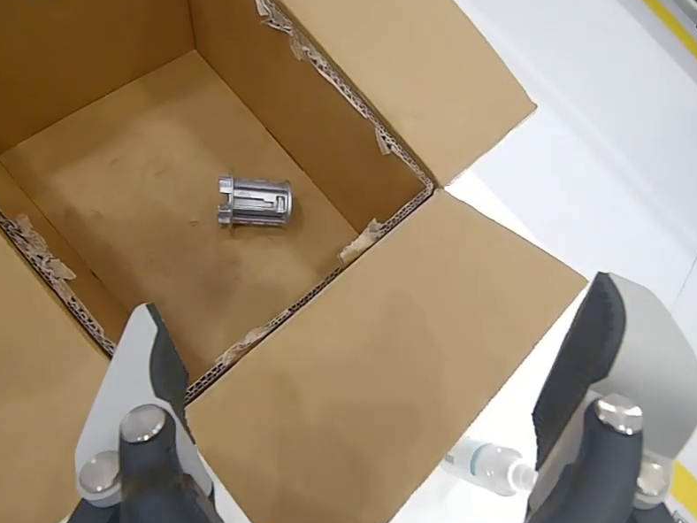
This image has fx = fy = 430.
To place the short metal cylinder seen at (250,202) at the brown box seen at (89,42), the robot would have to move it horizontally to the left in the image.
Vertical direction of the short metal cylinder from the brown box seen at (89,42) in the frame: down
